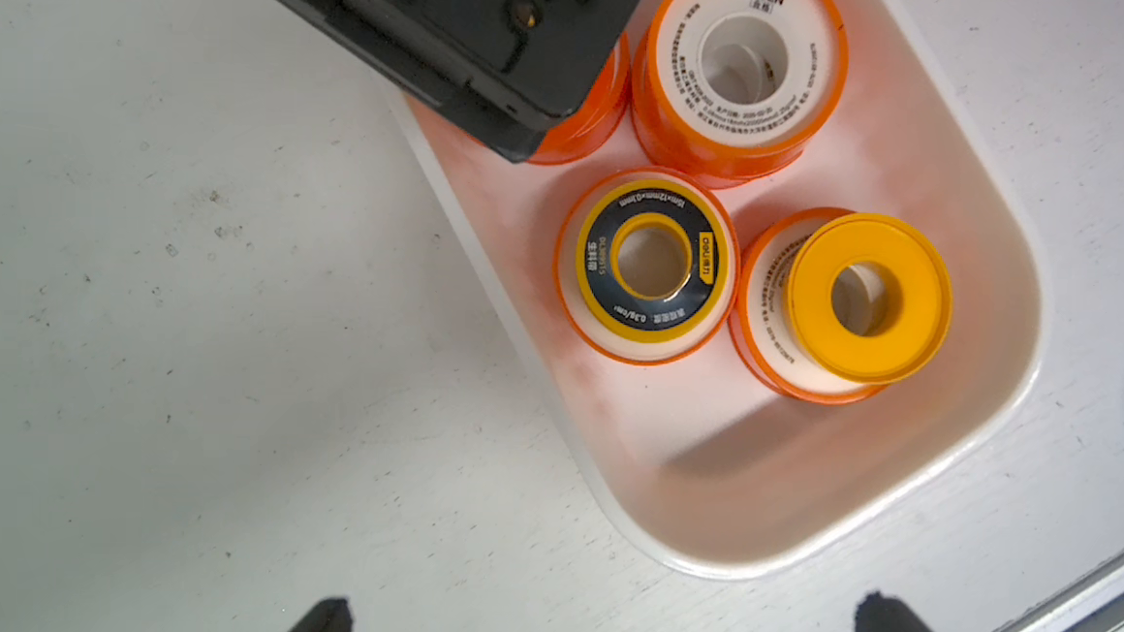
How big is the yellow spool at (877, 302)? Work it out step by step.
True size: about 5.6 cm
Opposite edges: (795, 261), (945, 336)
Size in the image = sqrt((945 - 795)^2 + (336 - 261)^2) = 168 px
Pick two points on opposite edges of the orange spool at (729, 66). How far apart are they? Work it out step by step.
True size: about 7.0 cm
Opposite edges: (649, 30), (830, 112)
Size in the image = sqrt((830 - 649)^2 + (112 - 30)^2) = 199 px
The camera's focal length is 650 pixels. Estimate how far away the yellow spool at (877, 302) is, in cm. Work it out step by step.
Distance = focal length * true size / size in the image = 650 * 5.6 / 168 = 21.7 cm
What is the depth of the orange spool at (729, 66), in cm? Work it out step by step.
Distance = focal length * true size / size in the image = 650 * 7.0 / 199 = 22.9 cm
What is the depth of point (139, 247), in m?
0.278
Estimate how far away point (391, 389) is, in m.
0.271
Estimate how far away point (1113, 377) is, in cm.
26.9
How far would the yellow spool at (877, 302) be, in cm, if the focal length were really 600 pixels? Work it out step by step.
Distance = focal length * true size / size in the image = 600 * 5.6 / 168 = 20.0 cm
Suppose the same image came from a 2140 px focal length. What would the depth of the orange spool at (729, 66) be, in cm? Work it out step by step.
Distance = focal length * true size / size in the image = 2140 * 7.0 / 199 = 75.3 cm
